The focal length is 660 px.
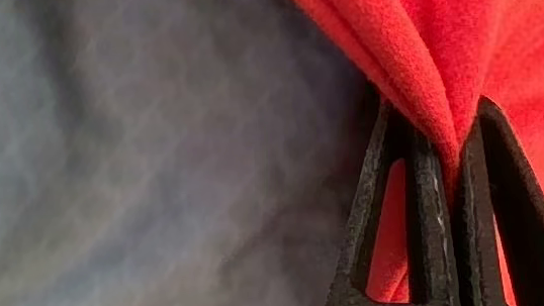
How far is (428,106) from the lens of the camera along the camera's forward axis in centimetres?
10.6

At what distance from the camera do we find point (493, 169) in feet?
0.345

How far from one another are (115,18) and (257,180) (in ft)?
0.137

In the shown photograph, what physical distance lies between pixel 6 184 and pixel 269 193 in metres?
0.048

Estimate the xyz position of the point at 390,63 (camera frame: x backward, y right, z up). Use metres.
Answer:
(-0.105, 0.019, 0.015)

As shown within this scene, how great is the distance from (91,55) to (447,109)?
0.205 ft

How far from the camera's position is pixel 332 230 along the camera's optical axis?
148 mm

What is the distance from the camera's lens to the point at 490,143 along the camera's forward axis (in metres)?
0.108

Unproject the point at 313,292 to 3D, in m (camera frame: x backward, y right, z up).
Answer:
(-0.151, 0.010, -0.031)

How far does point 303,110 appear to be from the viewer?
0.452 ft

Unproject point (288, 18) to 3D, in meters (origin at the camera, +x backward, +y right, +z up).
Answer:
(-0.131, 0.003, 0.027)

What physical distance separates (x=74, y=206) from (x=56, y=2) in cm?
3.6

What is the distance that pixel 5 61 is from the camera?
0.116 m

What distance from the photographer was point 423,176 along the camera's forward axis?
10.1 centimetres

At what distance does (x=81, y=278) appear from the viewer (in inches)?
5.09

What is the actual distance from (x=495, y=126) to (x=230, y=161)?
54mm

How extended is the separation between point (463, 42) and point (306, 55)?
3.6 centimetres

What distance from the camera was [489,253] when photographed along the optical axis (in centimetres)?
8.6
